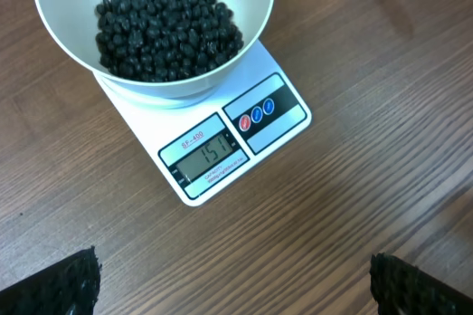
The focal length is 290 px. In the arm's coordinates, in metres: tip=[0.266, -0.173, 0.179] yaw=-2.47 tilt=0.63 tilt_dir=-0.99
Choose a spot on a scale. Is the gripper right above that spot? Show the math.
Scale: at (206, 140)
Where the gripper would land: (227, 233)
Error right in the image ~ -0.021 m
Error up in the image ~ 0.084 m
Image right, in the arm's axes = (cos(yaw), sin(yaw)) = (cos(-2.47), sin(-2.47)) = (-0.783, -0.622)
Image up, in the arm's axes = (-sin(yaw), cos(yaw)) = (0.622, -0.783)
Move = error right * image right + error up * image up = -0.021 * (-0.783, -0.622) + 0.084 * (0.622, -0.783) = (0.069, -0.053) m
New position = tip + move = (0.266, -0.173) + (0.069, -0.053) = (0.335, -0.226) m
Length of the move = sqrt(0.069**2 + (-0.053)**2) = 0.087 m
Lined up (within 0.02 m)? 0.087 >= 0.02, so no
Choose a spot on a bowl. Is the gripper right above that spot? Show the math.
Bowl: at (70, 16)
Where the gripper would land: (227, 233)
Error right in the image ~ -0.123 m
Error up in the image ~ 0.163 m
Image right, in the arm's axes = (cos(yaw), sin(yaw)) = (cos(-2.47), sin(-2.47)) = (-0.783, -0.622)
Image up, in the arm's axes = (-sin(yaw), cos(yaw)) = (0.622, -0.783)
Move = error right * image right + error up * image up = -0.123 * (-0.783, -0.622) + 0.163 * (0.622, -0.783) = (0.198, -0.051) m
New position = tip + move = (0.266, -0.173) + (0.198, -0.051) = (0.464, -0.224) m
Length of the move = sqrt(0.198**2 + (-0.051)**2) = 0.204 m
Lined up (within 0.02 m)? 0.204 >= 0.02, so no
